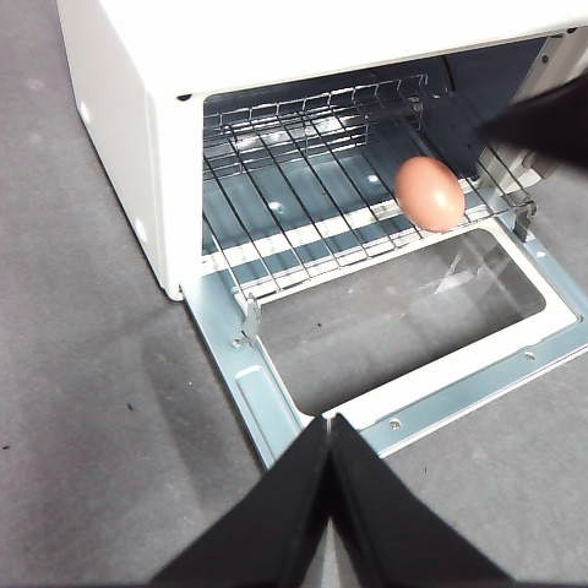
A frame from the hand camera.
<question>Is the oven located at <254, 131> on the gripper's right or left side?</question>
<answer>left</answer>
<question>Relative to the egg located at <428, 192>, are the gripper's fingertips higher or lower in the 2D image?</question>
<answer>lower</answer>
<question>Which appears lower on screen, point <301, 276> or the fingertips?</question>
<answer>the fingertips</answer>
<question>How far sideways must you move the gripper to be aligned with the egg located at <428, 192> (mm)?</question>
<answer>70 to the right</answer>
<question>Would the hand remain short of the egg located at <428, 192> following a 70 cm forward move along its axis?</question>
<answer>no</answer>
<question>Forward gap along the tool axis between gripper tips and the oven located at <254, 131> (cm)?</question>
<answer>42.4</answer>
